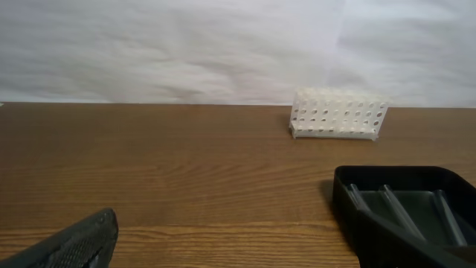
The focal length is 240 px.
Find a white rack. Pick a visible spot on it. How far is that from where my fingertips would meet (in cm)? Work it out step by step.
Where the fingertips would meet: at (233, 223), depth: about 9.7 cm
White rack: at (332, 114), depth: about 47.3 cm
Ahead = object depth - fingertip depth = 47.3 - 9.7 = 37.6 cm
Right of the fingertips: about 19.5 cm
Down from the fingertips: about -7.6 cm
Total distance = sqrt(ahead^2 + right^2 + down^2) = sqrt(37.6^2 + 19.5^2 + (-7.6)^2) = 43.0 cm
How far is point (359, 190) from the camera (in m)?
0.360
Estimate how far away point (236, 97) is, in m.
0.636
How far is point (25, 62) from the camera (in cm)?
58.3
